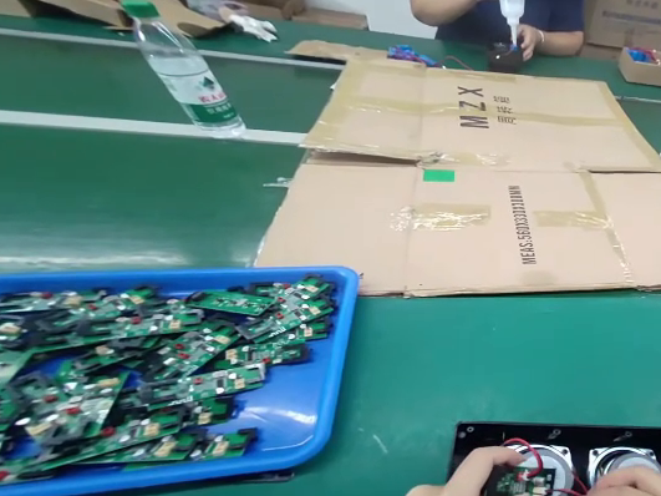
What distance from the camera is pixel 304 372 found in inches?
17.75

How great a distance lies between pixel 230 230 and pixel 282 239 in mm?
112

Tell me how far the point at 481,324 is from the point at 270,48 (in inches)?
42.28

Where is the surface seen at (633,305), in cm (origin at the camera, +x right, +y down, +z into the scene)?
(35.0, 9.7, 40.3)

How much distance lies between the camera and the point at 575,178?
600mm

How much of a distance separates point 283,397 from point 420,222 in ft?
1.026

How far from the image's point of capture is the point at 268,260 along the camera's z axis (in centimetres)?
58.4

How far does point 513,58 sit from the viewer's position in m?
0.956

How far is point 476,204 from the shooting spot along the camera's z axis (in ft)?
1.930

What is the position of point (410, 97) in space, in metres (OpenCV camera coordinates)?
(0.149, -0.422, 0.888)

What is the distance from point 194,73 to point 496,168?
1.499ft

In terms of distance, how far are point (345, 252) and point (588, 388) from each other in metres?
0.369

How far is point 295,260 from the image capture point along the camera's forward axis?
572mm

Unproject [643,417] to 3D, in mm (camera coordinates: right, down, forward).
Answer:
(279, 230, 302)

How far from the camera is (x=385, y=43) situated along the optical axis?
1.284 metres

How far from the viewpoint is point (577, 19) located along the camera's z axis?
1.120 meters

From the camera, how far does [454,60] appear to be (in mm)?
1026
